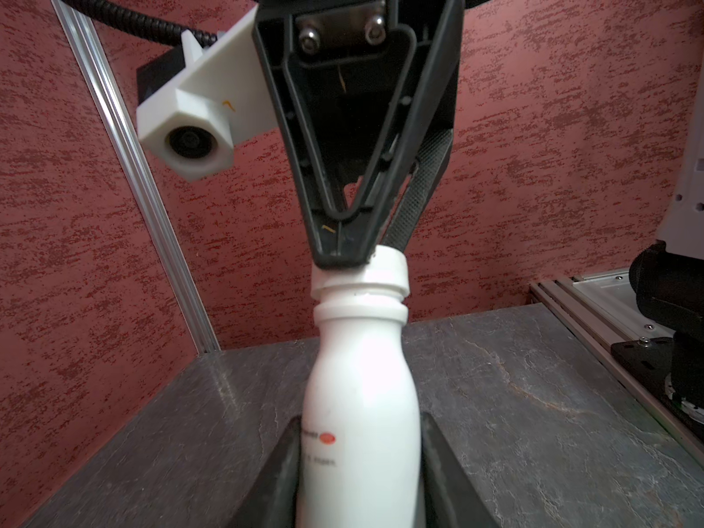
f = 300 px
Q1. What depth does the camera see the point at (208, 222) at?
A1. Looks like 64.8 cm.

Q2. At what distance from the camera does the point at (421, 510) appear?
A2. I'd estimate 7.6 cm.

Q3. hey which is further back, the point at (667, 185) or the point at (606, 326)
A3. The point at (667, 185) lies farther out.

Q4. Check whether the distance from the camera to the point at (482, 435) is below 40 cm. (Y/N)
A4. Y

Q5. I'd like the distance from the camera to the point at (174, 404).
A5. Roughly 51.5 cm.

Q6. Checking: how far is the point at (122, 66) from my camera right now?
A6. 57.9 cm.

Q7. How far would I have to move to get from the point at (421, 510) to the point at (208, 222) in a straight line?
A7. Best guess: 67.3 cm.

